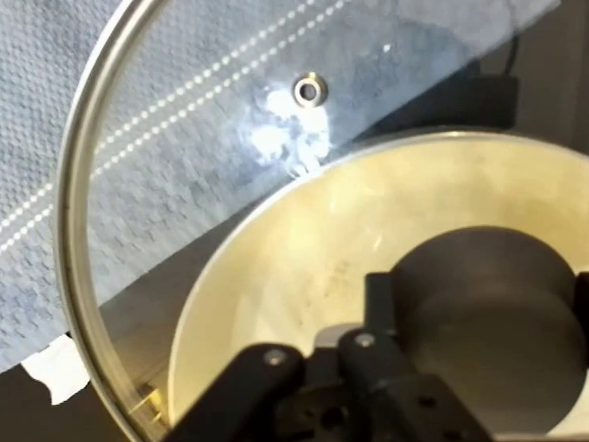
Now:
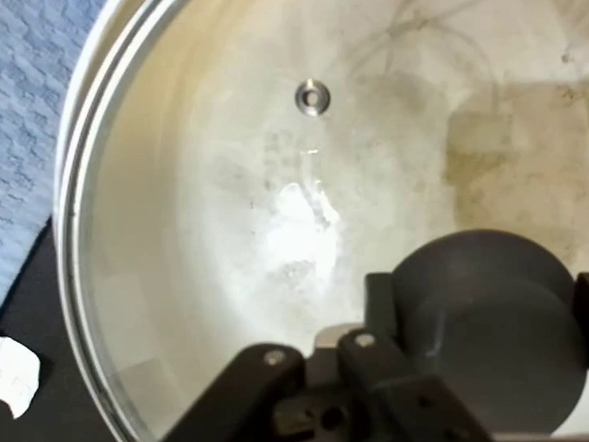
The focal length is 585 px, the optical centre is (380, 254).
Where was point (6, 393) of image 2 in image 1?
[53, 382]
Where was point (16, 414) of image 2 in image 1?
[55, 401]
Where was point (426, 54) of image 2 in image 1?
hidden
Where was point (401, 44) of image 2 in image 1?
hidden
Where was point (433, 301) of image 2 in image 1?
moved
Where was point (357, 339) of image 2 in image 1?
on the gripper
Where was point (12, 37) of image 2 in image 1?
[187, 142]
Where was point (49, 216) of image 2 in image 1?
[154, 265]
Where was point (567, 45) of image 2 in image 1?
hidden
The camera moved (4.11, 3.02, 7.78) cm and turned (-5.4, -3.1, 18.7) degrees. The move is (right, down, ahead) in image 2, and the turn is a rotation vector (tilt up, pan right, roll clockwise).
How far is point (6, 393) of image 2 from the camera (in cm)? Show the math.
Match in image 1: (53, 382)
Lens distortion: small
Without the rotation = (53, 382) rotated by (5.4, 3.1, -18.7) degrees = (146, 411)
Disparity in x = 146 − 6 = 140 px
Pixels from centre = 146 − 380 = -234 px
Depth = (focal length × move right − pixels from centre × move ahead) ÷ disparity = (585 × 4.11 − (-234) × 7.78) ÷ 140 = (2404.35 − (-1820.52)) ÷ 140 = 4224.87 ÷ 140 = 30.2 cm
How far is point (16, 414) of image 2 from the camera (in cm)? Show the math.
Match in image 1: (55, 401)
Lens distortion: small
Without the rotation = (55, 401) rotated by (5.4, 3.1, -18.7) degrees = (154, 427)
Disparity in x = 154 − 16 = 138 px
Pixels from centre = 154 − 380 = -226 px
Depth = (focal length × move right − pixels from centre × move ahead) ÷ disparity = (585 × 4.11 − (-226) × 7.78) ÷ 138 = (2404.35 − (-1758.28)) ÷ 138 = 4162.63 ÷ 138 = 30.2 cm
